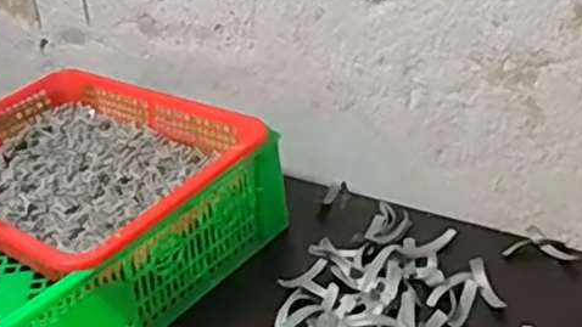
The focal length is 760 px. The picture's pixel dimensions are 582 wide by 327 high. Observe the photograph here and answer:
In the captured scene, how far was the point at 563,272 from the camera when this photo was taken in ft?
2.108

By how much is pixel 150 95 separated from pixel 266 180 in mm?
162

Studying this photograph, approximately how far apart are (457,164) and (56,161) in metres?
0.379

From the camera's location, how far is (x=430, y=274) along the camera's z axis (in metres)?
0.637

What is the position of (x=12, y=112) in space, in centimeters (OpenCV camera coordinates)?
(-28.9, -5.3, 76.4)

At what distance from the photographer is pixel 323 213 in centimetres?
75.0

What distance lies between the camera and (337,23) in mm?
697

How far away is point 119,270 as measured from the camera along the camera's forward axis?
55.9cm

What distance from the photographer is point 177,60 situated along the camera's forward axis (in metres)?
0.828

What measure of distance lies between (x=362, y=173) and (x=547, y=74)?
214 mm

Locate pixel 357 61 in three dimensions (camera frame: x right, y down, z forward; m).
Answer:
(0.060, -0.095, 0.701)

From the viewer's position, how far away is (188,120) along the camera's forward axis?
28.49 inches

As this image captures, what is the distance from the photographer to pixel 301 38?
0.726 m

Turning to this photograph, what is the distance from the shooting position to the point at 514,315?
59.5 cm

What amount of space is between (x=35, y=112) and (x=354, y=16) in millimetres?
349

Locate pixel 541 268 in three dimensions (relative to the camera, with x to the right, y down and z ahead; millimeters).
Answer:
(203, 84, 646)
